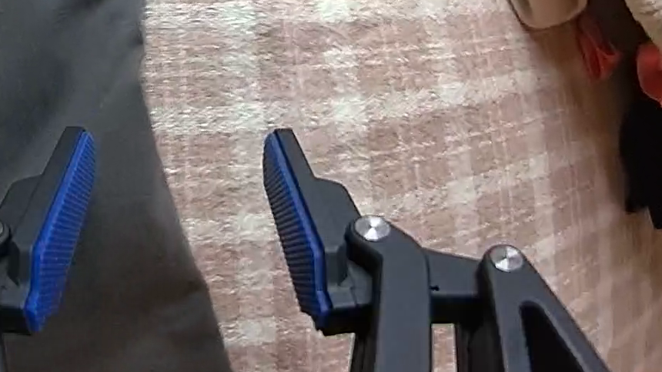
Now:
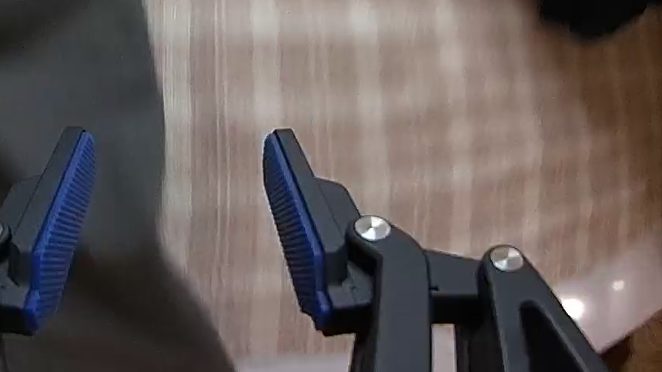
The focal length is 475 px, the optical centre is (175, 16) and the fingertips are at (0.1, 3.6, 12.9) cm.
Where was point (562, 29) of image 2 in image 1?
[643, 211]
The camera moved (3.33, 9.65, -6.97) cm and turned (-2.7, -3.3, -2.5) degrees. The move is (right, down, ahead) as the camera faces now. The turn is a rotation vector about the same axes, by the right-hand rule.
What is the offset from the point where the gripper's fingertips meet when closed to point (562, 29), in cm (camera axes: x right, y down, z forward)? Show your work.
In image 1: (643, 211)
Lens distortion: too large to triangulate
Depth by eye ≈ 19.5 cm
Right of the camera ≈ 21.2 cm
Down from the camera ≈ 0.7 cm
Offset = (right, down, depth) - fingertips = (21.2, 0.7, 19.5) - (0.1, 3.6, 12.9) = (21.1, -2.9, 6.6) cm
Is that point where the fingertips would close? no
